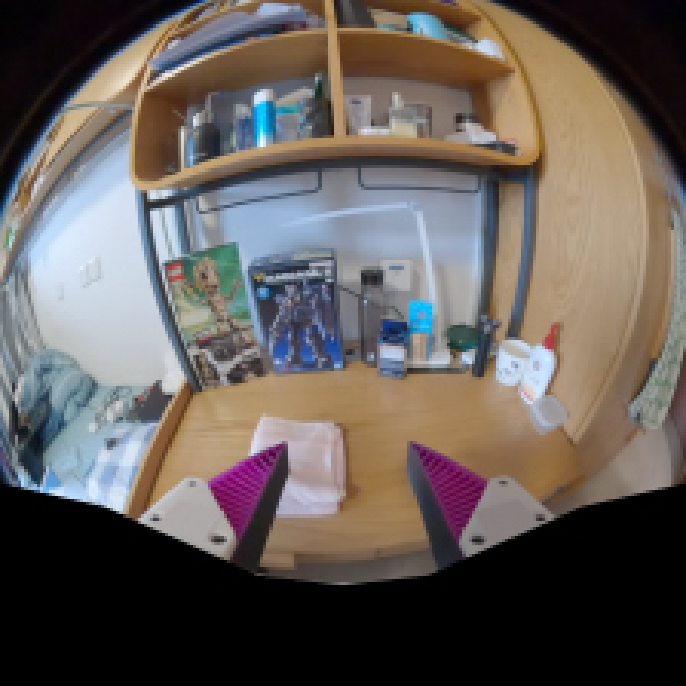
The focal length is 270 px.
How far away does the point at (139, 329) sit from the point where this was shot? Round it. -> 0.80 m
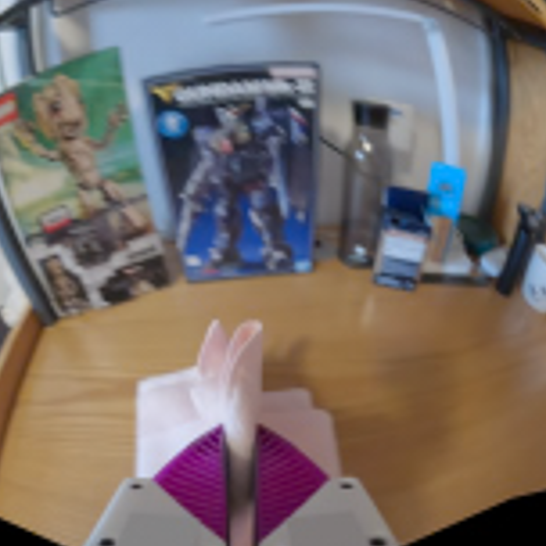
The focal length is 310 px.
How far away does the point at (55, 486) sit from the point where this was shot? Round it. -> 0.21 m
